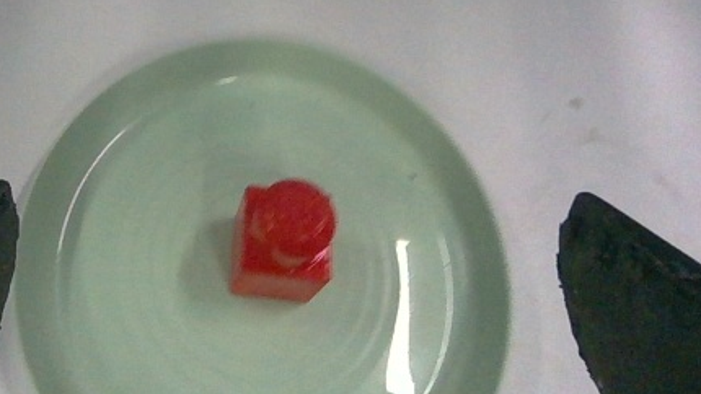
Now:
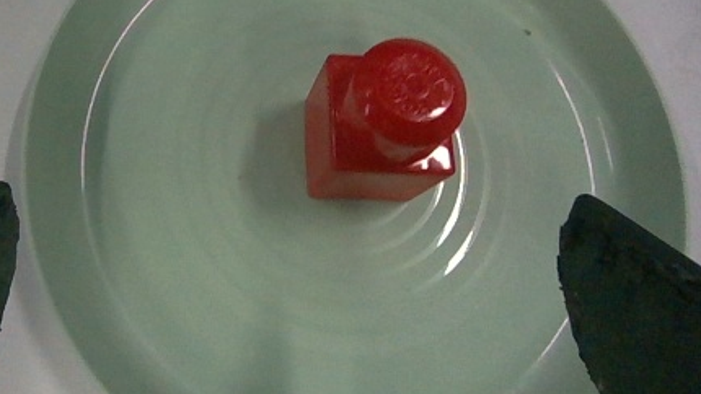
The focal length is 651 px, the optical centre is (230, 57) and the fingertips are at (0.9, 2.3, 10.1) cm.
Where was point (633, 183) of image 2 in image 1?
[478, 306]
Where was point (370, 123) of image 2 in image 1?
[269, 239]
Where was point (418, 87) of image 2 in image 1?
[302, 214]
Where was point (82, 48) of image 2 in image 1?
[67, 164]
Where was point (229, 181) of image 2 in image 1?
[169, 278]
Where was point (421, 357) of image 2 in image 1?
out of view
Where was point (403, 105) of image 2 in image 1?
[292, 226]
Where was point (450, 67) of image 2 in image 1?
[326, 202]
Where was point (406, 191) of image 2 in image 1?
[299, 293]
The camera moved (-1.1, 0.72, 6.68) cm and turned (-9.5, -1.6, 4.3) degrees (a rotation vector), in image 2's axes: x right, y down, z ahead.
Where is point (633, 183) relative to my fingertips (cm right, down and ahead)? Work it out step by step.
Same point in image 1: (478, 306)
Lens distortion: small
With the camera's turn undone = (478, 306) rotated by (9.5, 1.6, -4.3) degrees = (501, 172)
Shift in x = 501 - 633 = -132 px
Pixels from centre = 501 - 230 = 271 px
Depth = (focal length * move right - pixels from centre * move ahead) / shift = (651 * (-1.1) - 271 * 6.68) / (-132) = (-716.1 - 1810.28) / (-132) = -2526.38 / (-132) = 19.1 cm
Right of the camera = (x - centre x) * depth / focal length = (633 - 230) * 19.1 / 651 = 11.8 cm
Down from the camera = (y - centre y) * depth / focal length = (183 - 57) * 19.1 / 651 = 3.7 cm
Offset = (right, down, depth) - fingertips = (11.8, 3.7, 19.1) - (0.9, 2.3, 10.1) = (10.9, 1.4, 9.0) cm
Between the fingers? no
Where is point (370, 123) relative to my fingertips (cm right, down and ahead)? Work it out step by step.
Same point in image 1: (269, 239)
Lens distortion: small
With the camera's turn undone = (269, 239) rotated by (9.5, 1.6, -4.3) degrees = (295, 123)
Shift in x = 295 - 370 = -75 px
Pixels from centre = 295 - 230 = 65 px
Depth = (focal length * move right - pixels from centre * move ahead) / shift = (651 * (-1.1) - 65 * 6.68) / (-75) = (-716.1 - 434.2) / (-75) = -1150.3 / (-75) = 15.3 cm
Right of the camera = (x - centre x) * depth / focal length = (370 - 230) * 15.3 / 651 = 3.3 cm
Down from the camera = (y - centre y) * depth / focal length = (123 - 57) * 15.3 / 651 = 1.6 cm
Offset = (right, down, depth) - fingertips = (3.3, 1.6, 15.3) - (0.9, 2.3, 10.1) = (2.4, -0.7, 5.2) cm
Between the fingers? no
